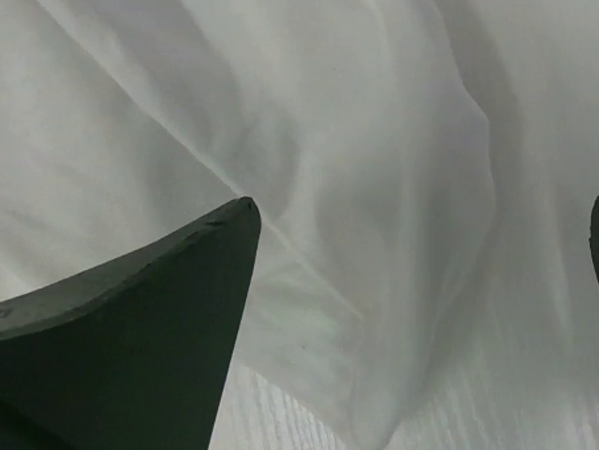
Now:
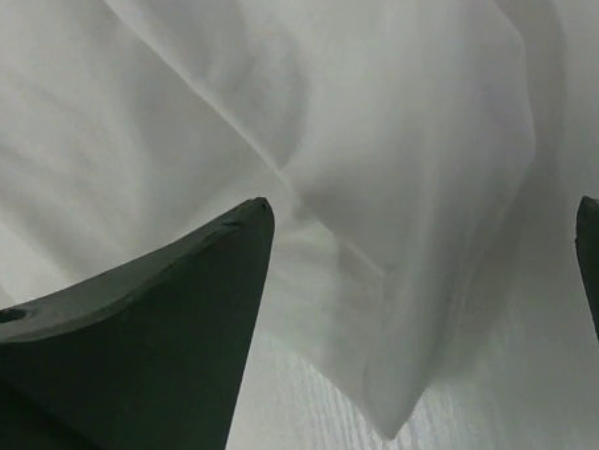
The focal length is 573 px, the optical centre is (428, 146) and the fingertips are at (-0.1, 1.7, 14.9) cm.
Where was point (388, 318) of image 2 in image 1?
[366, 355]
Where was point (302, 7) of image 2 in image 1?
[293, 82]
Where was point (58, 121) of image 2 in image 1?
[81, 187]
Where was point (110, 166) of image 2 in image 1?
[123, 224]
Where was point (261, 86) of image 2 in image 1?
[255, 152]
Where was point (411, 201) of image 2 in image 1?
[389, 250]
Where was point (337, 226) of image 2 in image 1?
[323, 273]
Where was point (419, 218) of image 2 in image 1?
[396, 264]
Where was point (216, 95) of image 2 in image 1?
[218, 164]
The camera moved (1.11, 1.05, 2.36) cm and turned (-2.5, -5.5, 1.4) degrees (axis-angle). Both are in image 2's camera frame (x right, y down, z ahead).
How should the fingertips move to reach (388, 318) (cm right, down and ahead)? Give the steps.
Match in image 1: (366, 355)
Lens distortion: small
With the camera's turn undone = (366, 355) rotated by (2.5, 5.5, -1.4) degrees = (426, 327)
Shift in x = 426 - 388 = 38 px
Pixels from centre = 426 - 428 = -2 px
Depth = (focal length * move right - pixels from centre * move ahead) / shift = (573 * 1.11 - (-2) * 2.36) / 38 = (636.03 - (-4.72)) / 38 = 640.75 / 38 = 16.9 cm
Right of the camera = (x - centre x) * depth / focal length = (388 - 428) * 16.9 / 573 = -1.2 cm
Down from the camera = (y - centre y) * depth / focal length = (318 - 146) * 16.9 / 573 = 5.1 cm
Offset = (right, down, depth) - fingertips = (-1.2, 5.1, 16.9) - (-0.1, 1.7, 14.9) = (-1.1, 3.4, 2.0) cm
Is that point where the fingertips would close? no
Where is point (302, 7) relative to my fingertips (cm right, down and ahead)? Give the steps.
Match in image 1: (293, 82)
Lens distortion: small
With the camera's turn undone = (293, 82) rotated by (2.5, 5.5, -1.4) degrees = (348, 61)
Shift in y = 61 - 7 = 54 px
Pixels from centre = 61 - 146 = -85 px
Depth = (focal length * move down - pixels from centre * move ahead) / shift = (573 * 1.05 - (-85) * 2.36) / 54 = (601.65 - (-200.6)) / 54 = 802.25 / 54 = 14.9 cm
Right of the camera = (x - centre x) * depth / focal length = (302 - 428) * 14.9 / 573 = -3.3 cm
Down from the camera = (y - centre y) * depth / focal length = (7 - 146) * 14.9 / 573 = -3.6 cm
Offset = (right, down, depth) - fingertips = (-3.3, -3.6, 14.9) - (-0.1, 1.7, 14.9) = (-3.2, -5.3, 0.0) cm
Is that point where the fingertips would close? no
